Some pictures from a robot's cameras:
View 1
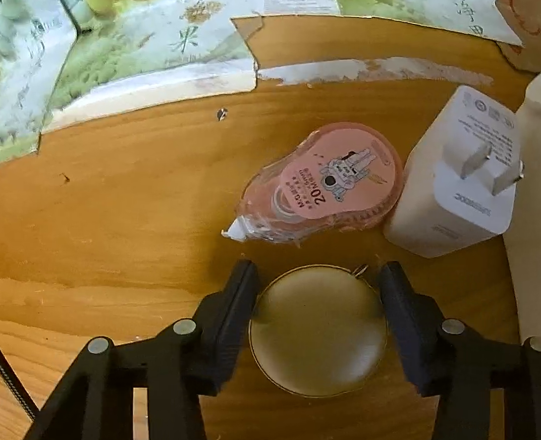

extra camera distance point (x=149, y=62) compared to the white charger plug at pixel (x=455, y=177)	8.4 cm
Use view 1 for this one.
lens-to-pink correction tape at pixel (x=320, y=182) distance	12.2 cm
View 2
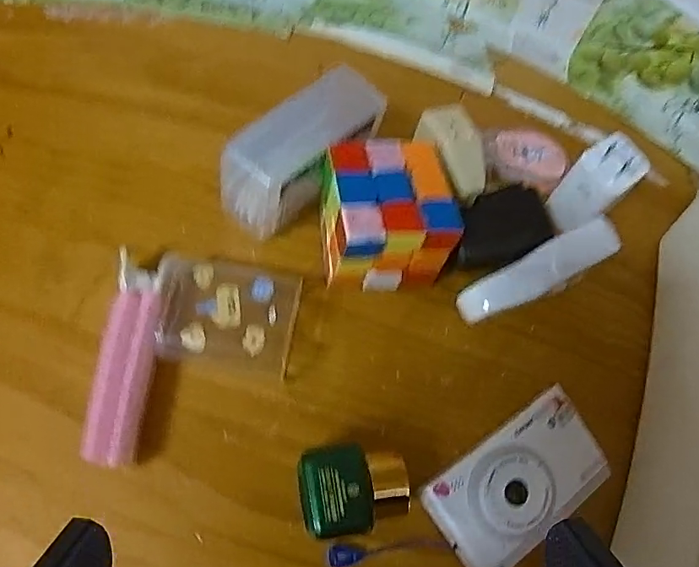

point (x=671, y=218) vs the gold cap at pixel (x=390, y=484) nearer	the gold cap at pixel (x=390, y=484)
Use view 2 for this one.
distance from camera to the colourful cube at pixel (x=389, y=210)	23.0 cm
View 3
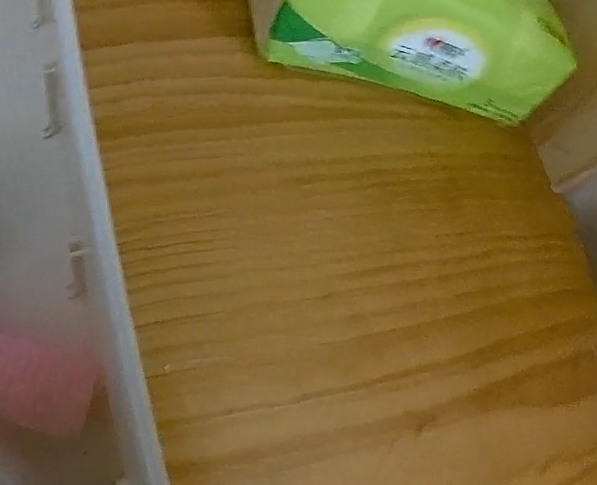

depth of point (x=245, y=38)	20.1 cm
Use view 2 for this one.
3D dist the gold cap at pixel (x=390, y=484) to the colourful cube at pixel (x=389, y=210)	11.7 cm
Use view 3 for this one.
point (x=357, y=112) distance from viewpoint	20.5 cm
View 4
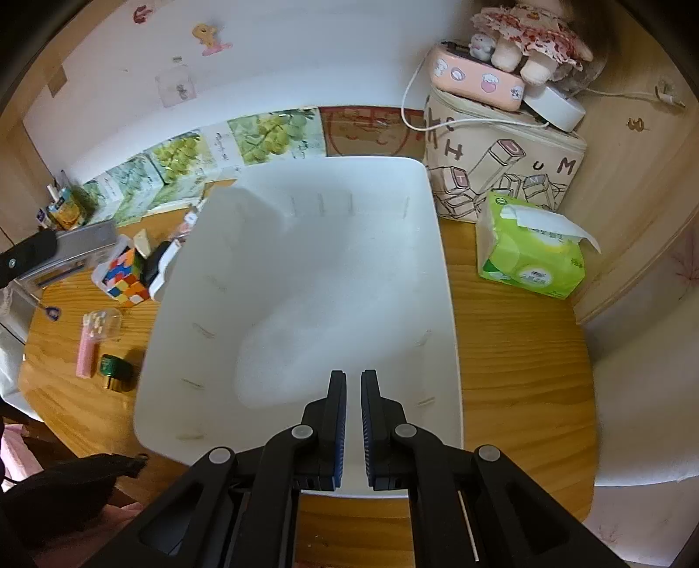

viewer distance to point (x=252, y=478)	6.2 cm
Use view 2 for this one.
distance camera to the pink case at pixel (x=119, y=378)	21.2 cm
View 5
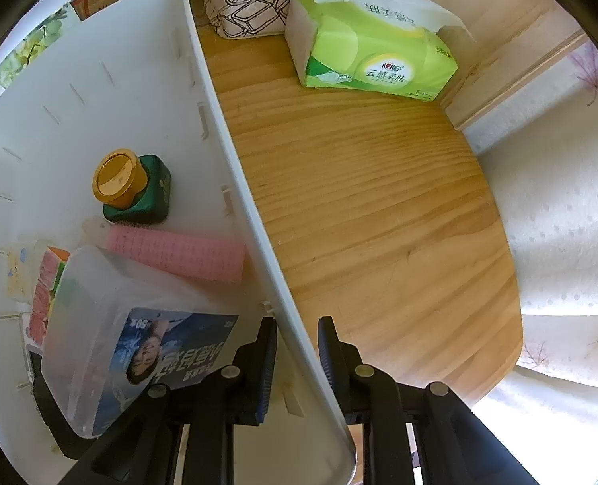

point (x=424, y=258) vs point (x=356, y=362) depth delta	8.5 cm
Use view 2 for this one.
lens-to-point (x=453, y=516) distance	20.9 cm
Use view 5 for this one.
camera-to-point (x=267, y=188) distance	15.5 cm
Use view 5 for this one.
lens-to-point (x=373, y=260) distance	15.8 cm
